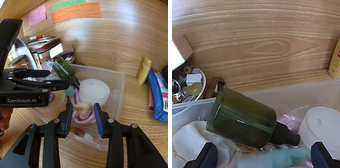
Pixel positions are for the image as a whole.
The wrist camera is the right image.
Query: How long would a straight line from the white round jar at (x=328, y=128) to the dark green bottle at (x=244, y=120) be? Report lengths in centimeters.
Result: 9.0 centimeters
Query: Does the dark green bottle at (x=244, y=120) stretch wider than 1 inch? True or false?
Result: true
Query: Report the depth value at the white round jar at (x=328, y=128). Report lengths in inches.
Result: 6.3 inches
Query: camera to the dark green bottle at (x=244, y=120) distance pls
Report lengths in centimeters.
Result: 12.7 centimeters
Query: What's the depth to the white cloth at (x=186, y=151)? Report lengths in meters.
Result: 0.114 meters
